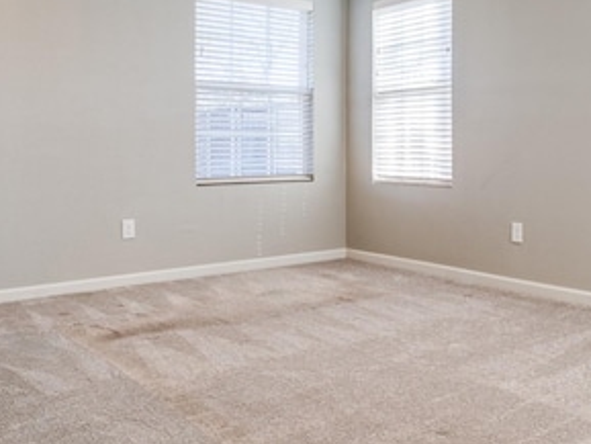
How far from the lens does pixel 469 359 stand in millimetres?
2949

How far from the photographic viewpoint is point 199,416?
101 inches

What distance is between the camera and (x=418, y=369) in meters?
2.87

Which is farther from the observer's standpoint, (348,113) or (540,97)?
(348,113)

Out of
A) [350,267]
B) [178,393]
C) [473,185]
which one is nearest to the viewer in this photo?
[178,393]

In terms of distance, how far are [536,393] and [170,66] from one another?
3479 millimetres

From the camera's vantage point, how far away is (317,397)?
2.64 metres

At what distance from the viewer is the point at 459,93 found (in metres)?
4.51

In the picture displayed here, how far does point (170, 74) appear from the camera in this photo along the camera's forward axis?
193 inches

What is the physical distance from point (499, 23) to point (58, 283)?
3.32m

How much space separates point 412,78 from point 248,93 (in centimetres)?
128

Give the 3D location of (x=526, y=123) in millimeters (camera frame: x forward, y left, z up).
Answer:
(4034, -1484, 627)

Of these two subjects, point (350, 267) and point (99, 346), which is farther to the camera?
point (350, 267)

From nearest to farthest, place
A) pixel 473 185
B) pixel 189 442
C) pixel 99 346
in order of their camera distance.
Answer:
pixel 189 442 → pixel 99 346 → pixel 473 185

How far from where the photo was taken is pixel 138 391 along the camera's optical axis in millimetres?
2853

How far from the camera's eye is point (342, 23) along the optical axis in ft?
18.2

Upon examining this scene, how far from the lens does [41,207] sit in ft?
15.0

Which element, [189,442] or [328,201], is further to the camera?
[328,201]

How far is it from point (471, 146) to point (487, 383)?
221cm

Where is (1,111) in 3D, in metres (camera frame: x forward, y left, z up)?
(4.42, 1.74, 0.69)

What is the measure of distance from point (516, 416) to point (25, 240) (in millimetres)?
3352

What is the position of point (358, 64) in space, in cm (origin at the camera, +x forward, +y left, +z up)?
(544, -53, 132)

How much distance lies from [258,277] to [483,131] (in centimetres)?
193
